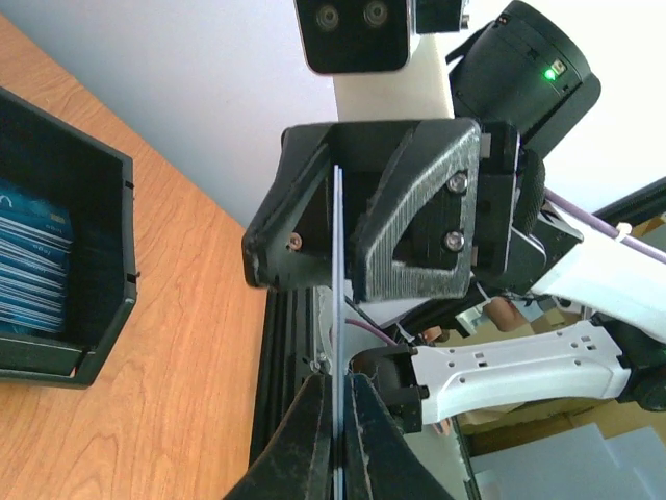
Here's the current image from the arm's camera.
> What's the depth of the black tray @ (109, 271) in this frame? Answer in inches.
Around 11.2 in
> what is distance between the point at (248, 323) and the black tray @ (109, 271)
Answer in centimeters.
Around 22.3 cm
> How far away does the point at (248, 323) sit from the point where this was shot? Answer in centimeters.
Around 48.7 cm
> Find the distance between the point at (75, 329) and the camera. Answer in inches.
Around 10.9 in
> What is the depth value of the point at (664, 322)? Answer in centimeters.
Around 32.5 cm
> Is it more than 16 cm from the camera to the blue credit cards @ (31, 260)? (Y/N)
Y
